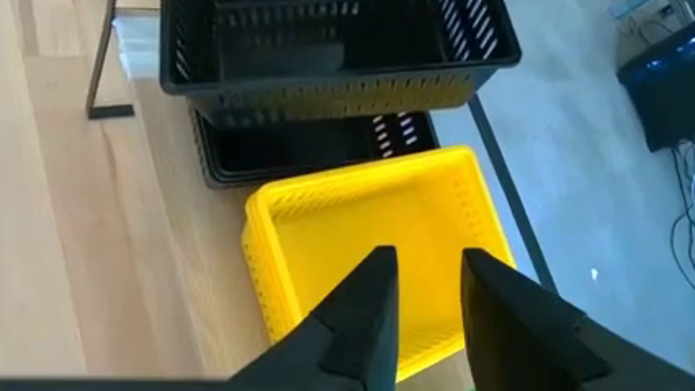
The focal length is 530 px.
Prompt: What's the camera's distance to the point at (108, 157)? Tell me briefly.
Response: About 0.455m from the camera.

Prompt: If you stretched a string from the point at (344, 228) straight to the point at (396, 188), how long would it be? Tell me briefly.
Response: Estimated: 0.043m.

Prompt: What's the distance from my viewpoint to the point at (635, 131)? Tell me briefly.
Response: Around 2.406m.

